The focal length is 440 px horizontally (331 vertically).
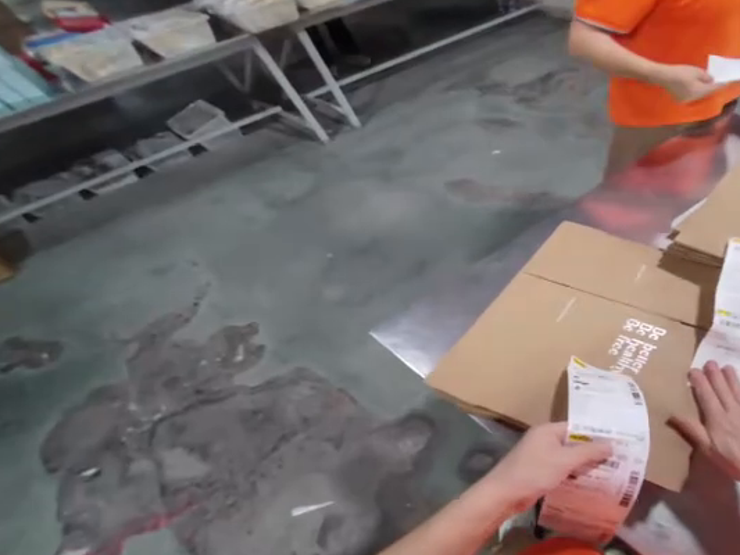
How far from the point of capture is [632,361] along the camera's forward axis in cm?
44.5

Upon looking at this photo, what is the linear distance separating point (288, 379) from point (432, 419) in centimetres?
61.2

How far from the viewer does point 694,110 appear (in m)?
0.83

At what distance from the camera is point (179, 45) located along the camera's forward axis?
2.24m

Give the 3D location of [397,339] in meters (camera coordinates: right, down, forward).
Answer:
(0.104, 0.303, 1.673)

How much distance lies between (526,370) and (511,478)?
19.2 cm

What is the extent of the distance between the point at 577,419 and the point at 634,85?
0.99m

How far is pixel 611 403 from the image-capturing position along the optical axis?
369 millimetres

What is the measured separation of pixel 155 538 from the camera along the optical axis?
4.980ft

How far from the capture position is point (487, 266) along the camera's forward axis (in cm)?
172.6

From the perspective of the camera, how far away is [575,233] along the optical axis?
0.58 m

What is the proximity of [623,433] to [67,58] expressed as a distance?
264.5 cm

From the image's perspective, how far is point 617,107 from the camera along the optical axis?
934 millimetres

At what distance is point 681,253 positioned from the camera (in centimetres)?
48.9

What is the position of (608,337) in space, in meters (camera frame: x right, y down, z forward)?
(0.281, 0.097, 0.475)

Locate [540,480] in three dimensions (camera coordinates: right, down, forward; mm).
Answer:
(130, 214, 319)
